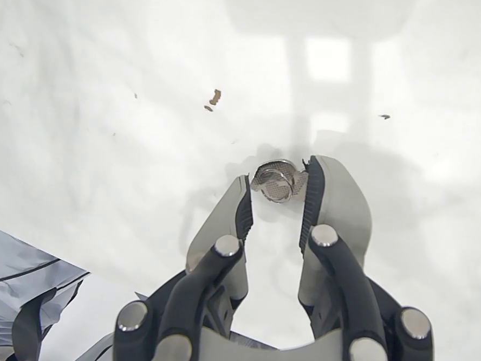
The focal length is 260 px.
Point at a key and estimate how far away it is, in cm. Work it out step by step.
Location: (277, 183)
Edges: (272, 202), (289, 161)
Size in pixels = sqrt((289 - 272)^2 + (202 - 161)^2) = 44 px
Physical size ≈ 2.2 cm
Distance = focal length * physical size / size in pixels = 260 * 2.2 / 44 = 13.0 cm
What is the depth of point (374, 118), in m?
0.111
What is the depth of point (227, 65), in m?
0.113
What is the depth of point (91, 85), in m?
0.134
